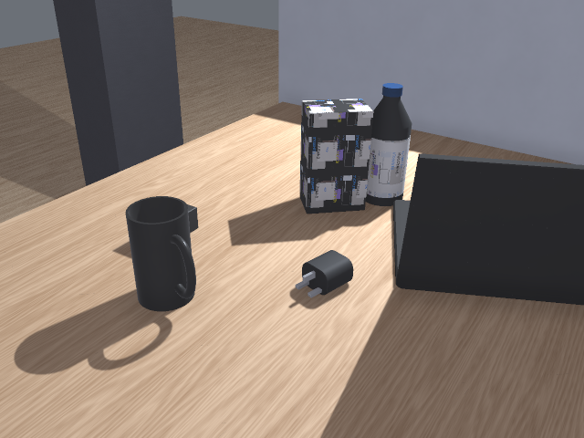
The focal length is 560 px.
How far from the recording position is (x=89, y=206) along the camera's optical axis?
873 millimetres

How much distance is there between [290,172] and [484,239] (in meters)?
0.457

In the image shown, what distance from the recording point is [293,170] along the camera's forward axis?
3.305 ft

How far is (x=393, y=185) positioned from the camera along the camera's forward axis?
2.864 feet

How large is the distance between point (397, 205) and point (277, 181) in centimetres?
21.7

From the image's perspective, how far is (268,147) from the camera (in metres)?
1.102

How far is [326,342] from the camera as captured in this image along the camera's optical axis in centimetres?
60.6

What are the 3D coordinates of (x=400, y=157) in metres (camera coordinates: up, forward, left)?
(0.094, 0.853, -0.165)

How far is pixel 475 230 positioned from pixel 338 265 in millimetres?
168

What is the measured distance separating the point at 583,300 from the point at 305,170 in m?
0.414

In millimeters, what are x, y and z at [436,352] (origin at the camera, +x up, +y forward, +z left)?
(-142, 593, -154)

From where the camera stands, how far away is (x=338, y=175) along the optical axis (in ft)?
2.751

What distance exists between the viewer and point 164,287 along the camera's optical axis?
63.4 cm

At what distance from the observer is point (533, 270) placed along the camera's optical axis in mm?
633

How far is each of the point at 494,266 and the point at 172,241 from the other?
363mm

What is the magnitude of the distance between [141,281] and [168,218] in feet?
0.260

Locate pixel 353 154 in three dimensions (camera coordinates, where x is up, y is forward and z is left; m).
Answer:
(0.095, 0.826, -0.091)

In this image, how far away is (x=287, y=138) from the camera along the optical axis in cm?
114.8
